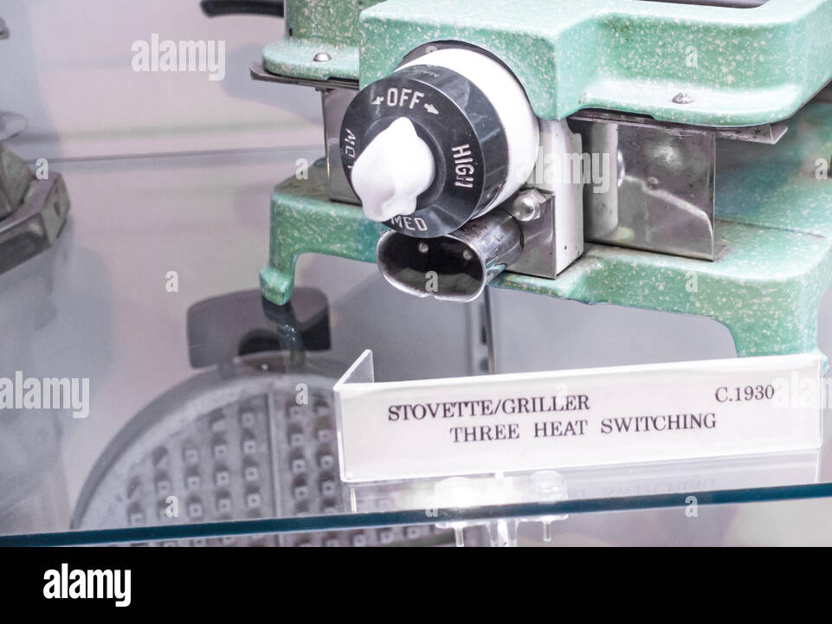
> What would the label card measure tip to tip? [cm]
16 centimeters.
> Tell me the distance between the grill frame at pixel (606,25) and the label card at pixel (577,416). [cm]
14 centimeters.
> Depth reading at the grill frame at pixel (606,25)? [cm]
72 centimeters.
